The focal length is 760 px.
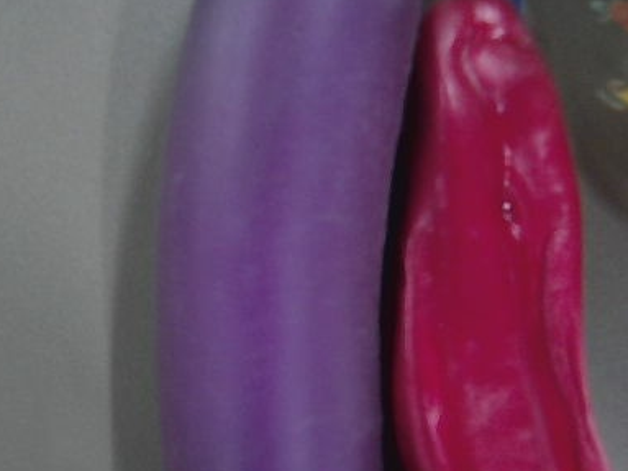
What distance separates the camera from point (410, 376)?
136mm

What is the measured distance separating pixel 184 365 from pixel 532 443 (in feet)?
0.207

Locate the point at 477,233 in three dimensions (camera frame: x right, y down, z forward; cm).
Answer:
(2.9, 0.0, 13.9)

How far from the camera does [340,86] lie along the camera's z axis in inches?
4.72

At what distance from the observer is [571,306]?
143 mm

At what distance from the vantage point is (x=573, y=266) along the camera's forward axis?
14.4cm

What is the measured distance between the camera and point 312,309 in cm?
11.6

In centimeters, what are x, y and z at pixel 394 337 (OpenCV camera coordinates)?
(1.4, 1.8, 13.8)

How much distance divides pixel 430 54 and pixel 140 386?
8.6cm

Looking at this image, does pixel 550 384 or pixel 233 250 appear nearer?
pixel 233 250

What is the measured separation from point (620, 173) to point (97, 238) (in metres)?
0.113

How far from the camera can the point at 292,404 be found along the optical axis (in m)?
0.114

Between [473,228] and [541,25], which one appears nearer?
[473,228]

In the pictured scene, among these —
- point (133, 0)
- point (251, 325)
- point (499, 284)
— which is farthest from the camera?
point (133, 0)

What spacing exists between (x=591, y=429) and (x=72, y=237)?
10.6 cm

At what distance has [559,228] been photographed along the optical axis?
143 mm

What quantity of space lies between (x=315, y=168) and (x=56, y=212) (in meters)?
0.064

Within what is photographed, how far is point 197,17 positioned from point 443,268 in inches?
2.39

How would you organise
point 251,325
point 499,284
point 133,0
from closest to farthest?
point 251,325
point 499,284
point 133,0

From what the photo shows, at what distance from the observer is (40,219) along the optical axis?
0.152m

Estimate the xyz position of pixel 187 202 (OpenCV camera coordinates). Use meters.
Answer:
(-0.020, -0.005, 0.120)

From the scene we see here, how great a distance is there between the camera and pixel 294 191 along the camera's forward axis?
0.381ft
